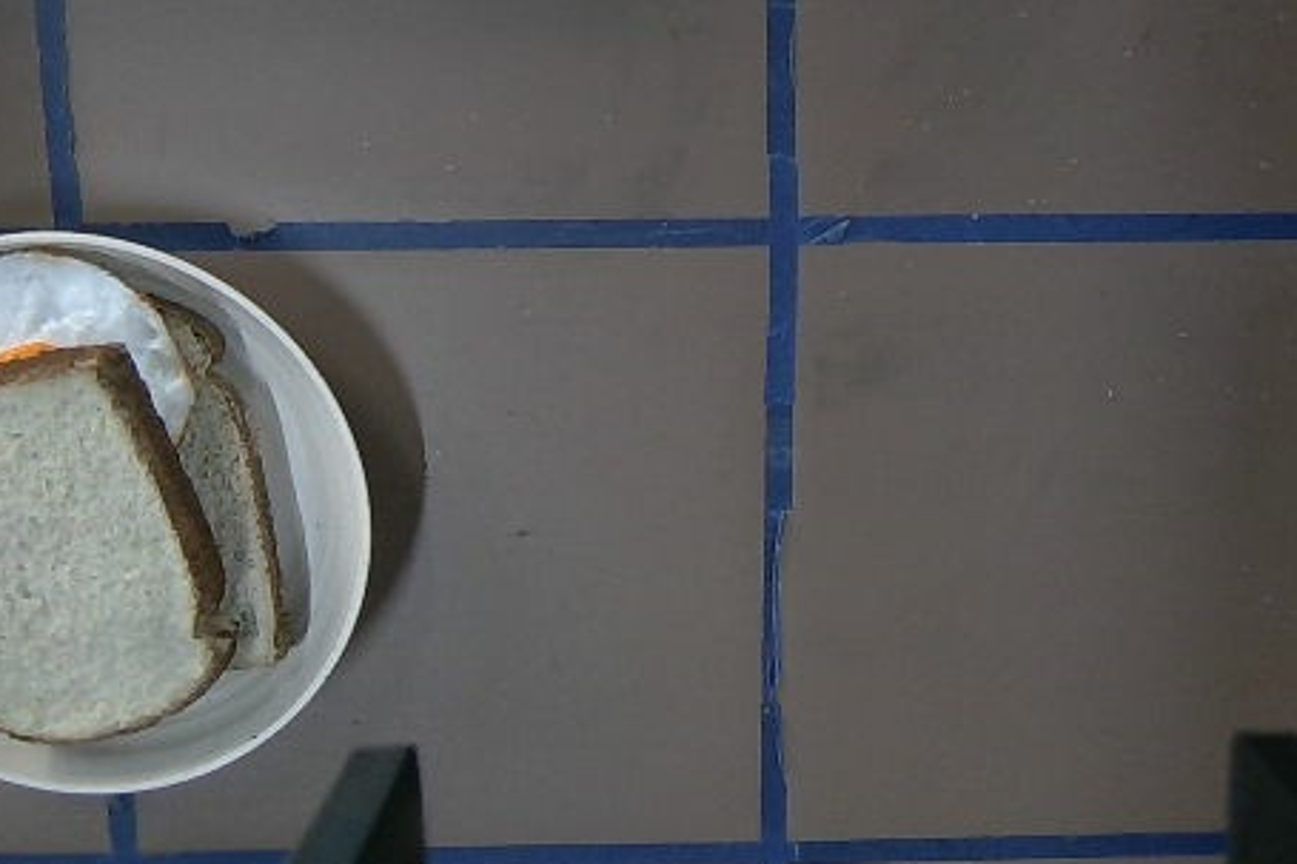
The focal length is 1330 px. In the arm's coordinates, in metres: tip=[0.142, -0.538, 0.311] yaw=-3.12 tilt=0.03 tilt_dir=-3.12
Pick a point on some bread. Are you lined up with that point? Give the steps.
Bread: pixel (18, 491)
Going straight down, the gripper lands at: (727, 358)
Offset right in the image ≈ -0.230 m
Offset up in the image ≈ -0.030 m
Image right, in the arm's axes = (cos(yaw), sin(yaw)) = (cos(-3.12), sin(-3.12)) = (-1.000, -0.022)
Image up, in the arm's axes = (-sin(yaw), cos(yaw)) = (0.022, -1.000)
Move = offset right × image right + offset up × image up = -0.230 × (-1.000, -0.022) + (-0.030) × (0.022, -1.000) = (0.229, 0.035) m
New position = tip + move = (0.142, -0.538) + (0.229, 0.035) = (0.371, -0.503) m
Distance to move = √(0.229² + 0.035²) = 0.232 m
Lined up (within 0.02 m)? 0.232 ≥ 0.02, so no
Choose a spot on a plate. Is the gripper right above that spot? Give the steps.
Plate: pixel (317, 491)
Going straight down, the gripper lands at: (727, 358)
Offset right in the image ≈ -0.146 m
Offset up in the image ≈ -0.044 m
Image right, in the arm's axes = (cos(yaw), sin(yaw)) = (cos(-3.12), sin(-3.12)) = (-1.000, -0.022)
Image up, in the arm's axes = (-sin(yaw), cos(yaw)) = (0.022, -1.000)
Move = offset right × image right + offset up × image up = -0.146 × (-1.000, -0.022) + (-0.044) × (0.022, -1.000) = (0.145, 0.047) m
New position = tip + move = (0.142, -0.538) + (0.145, 0.047) = (0.287, -0.491) m
Distance to move = √(0.145² + 0.047²) = 0.152 m
Lined up (within 0.02 m)? 0.152 ≥ 0.02, so no
